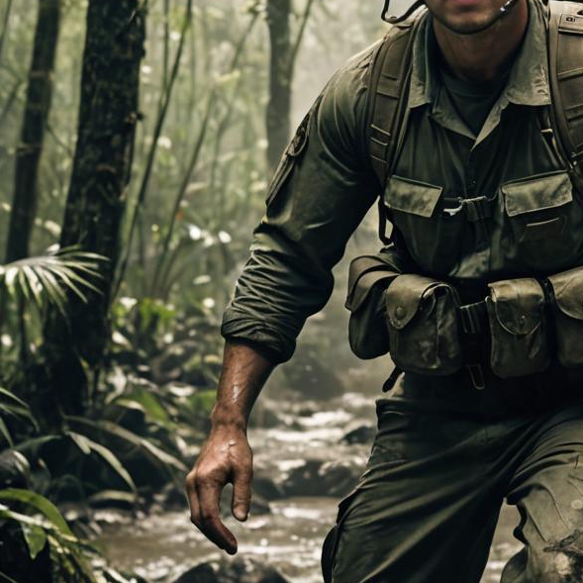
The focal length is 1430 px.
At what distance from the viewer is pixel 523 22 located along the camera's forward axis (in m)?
2.98

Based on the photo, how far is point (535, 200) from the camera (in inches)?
111

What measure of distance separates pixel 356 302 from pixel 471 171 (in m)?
0.38

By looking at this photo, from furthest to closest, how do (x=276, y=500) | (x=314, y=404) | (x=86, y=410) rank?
(x=314, y=404) > (x=276, y=500) > (x=86, y=410)

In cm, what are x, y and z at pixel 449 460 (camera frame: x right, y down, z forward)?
(33, 35, 296)

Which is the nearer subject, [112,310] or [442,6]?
[442,6]

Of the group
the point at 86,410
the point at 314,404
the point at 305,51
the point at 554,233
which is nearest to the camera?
the point at 554,233

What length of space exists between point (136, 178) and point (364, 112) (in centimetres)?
860

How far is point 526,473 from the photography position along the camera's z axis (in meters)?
2.79

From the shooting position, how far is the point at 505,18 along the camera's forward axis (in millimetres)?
2916

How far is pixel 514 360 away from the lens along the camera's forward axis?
9.18 ft

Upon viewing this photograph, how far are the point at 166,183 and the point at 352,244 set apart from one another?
311 cm

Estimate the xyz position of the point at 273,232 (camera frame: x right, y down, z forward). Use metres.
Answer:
(-0.04, -0.13, 3.19)

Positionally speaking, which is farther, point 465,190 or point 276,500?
point 276,500

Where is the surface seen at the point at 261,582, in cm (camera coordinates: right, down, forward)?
(-11, 110, 547)

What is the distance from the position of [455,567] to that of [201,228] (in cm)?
845

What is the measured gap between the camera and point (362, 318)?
3.07m

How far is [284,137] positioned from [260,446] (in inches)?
87.2

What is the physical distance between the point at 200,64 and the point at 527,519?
16489mm

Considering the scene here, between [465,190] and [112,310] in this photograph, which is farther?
[112,310]

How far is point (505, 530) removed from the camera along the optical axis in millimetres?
6459

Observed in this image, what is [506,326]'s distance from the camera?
279 centimetres

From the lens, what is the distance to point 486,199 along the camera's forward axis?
2893 millimetres
